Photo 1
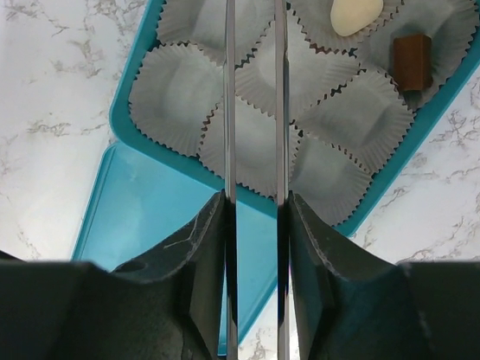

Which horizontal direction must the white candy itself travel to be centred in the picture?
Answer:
Left
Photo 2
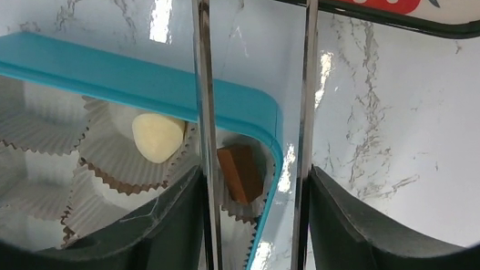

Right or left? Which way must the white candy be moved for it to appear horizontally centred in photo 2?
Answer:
Right
